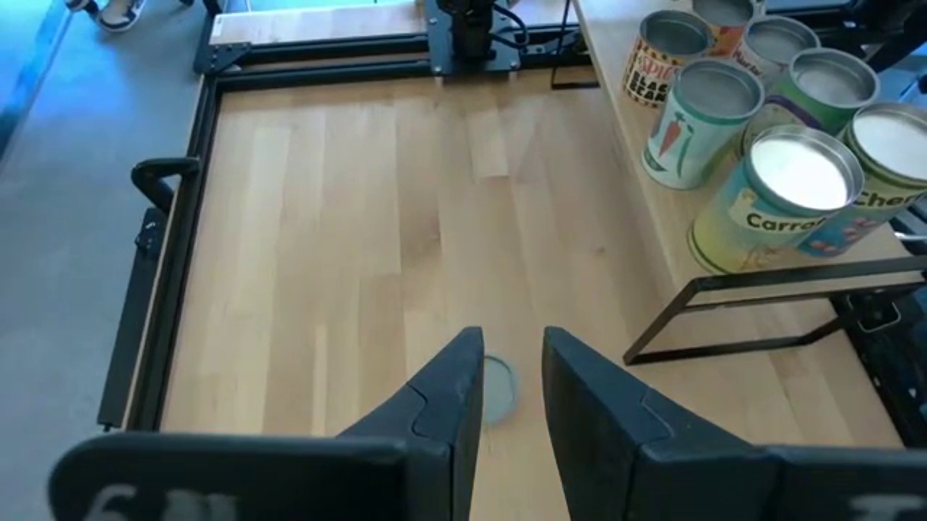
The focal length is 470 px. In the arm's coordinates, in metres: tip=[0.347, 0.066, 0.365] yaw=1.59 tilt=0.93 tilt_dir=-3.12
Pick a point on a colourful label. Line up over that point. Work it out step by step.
Colourful label: pixel (745, 230)
Spot straight below the gripper: (485, 510)
Offset right in the image ≈ 0.177 m
Offset up in the image ≈ 0.148 m
Image right, in the arm's axes = (cos(yaw), sin(yaw)) = (cos(1.59), sin(1.59)) = (-0.019, 1.000)
Image up, in the arm's axes = (-sin(yaw), cos(yaw)) = (-1.000, -0.019)
Move = offset right × image right + offset up × image up = 0.177 × (-0.019, 1.000) + 0.148 × (-1.000, -0.019) = (-0.151, 0.174) m
Goal = tip + move = (0.347, 0.066) + (-0.151, 0.174) = (0.196, 0.240) m
Length of the move = √((-0.151)² + 0.174²) = 0.230 m
Lined up to begin with (within 0.02 m)? 0.230 ≥ 0.02, so no
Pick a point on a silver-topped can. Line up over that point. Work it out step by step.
Silver-topped can: pixel (887, 130)
Spot straight below the gripper: (485, 510)
Offset right in the image ≈ 0.269 m
Offset up in the image ≈ 0.198 m
Image right, in the arm's axes = (cos(yaw), sin(yaw)) = (cos(1.59), sin(1.59)) = (-0.019, 1.000)
Image up, in the arm's axes = (-sin(yaw), cos(yaw)) = (-1.000, -0.019)
Move = offset right × image right + offset up × image up = 0.269 × (-0.019, 1.000) + 0.198 × (-1.000, -0.019) = (-0.203, 0.265) m
Goal = tip + move = (0.347, 0.066) + (-0.203, 0.265) = (0.144, 0.331) m
Length of the move = √((-0.203)² + 0.265²) = 0.334 m
Lined up to begin with (within 0.02 m)? 0.334 ≥ 0.02, so no
